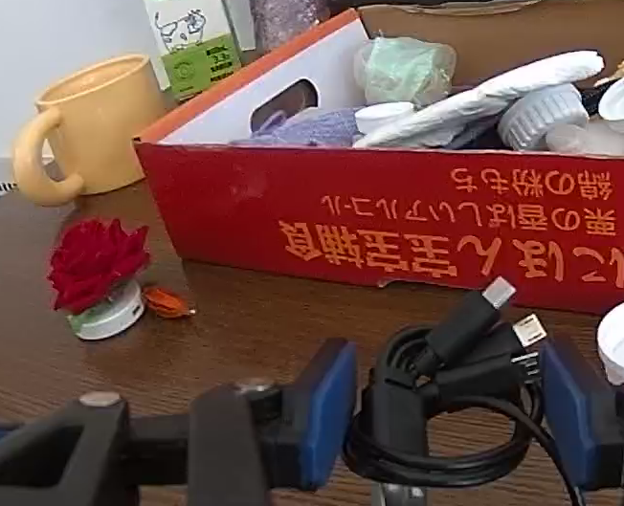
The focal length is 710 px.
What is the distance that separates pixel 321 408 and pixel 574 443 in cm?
3.7

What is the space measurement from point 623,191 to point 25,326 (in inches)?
12.27

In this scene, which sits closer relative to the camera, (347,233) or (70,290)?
(347,233)

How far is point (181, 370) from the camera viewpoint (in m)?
0.304

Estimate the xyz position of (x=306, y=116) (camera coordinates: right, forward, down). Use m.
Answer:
(-0.004, 0.382, -0.074)

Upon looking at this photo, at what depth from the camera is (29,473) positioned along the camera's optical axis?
0.082m

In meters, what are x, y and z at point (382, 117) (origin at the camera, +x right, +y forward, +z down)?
(0.034, 0.350, -0.068)

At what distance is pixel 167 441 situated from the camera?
0.093 metres

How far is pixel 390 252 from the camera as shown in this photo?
0.294 m

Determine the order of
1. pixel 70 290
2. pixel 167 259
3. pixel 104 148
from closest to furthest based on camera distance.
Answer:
pixel 70 290, pixel 167 259, pixel 104 148

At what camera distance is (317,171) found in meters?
0.290

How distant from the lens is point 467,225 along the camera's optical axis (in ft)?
0.863

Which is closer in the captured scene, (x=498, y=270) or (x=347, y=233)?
(x=498, y=270)

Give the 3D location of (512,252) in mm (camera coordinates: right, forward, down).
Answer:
(75, 259, 0)

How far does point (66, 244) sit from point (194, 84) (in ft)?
1.182

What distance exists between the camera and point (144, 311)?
0.354 meters

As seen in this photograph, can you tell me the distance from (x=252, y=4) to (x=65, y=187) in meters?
0.292

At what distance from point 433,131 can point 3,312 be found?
271 millimetres

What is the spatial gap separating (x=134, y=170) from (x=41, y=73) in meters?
0.690

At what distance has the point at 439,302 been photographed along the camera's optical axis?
0.293m

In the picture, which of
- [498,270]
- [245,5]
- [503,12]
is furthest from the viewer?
[245,5]

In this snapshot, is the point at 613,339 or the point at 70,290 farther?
the point at 70,290

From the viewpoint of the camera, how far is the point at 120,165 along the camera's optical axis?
1.662ft
